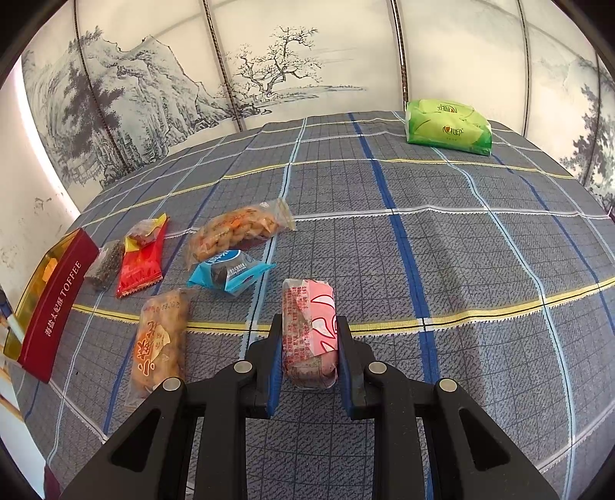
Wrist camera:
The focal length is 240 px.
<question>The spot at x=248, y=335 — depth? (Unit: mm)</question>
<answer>138 millimeters</answer>
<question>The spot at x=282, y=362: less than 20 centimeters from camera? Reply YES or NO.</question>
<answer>YES</answer>
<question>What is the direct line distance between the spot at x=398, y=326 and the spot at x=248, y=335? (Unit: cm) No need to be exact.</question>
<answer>9 centimeters</answer>
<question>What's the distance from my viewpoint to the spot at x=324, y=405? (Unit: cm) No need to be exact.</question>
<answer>10 centimeters</answer>
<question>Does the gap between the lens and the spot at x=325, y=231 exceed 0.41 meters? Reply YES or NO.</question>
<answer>NO</answer>
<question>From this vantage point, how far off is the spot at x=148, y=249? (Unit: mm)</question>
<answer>203 millimeters</answer>
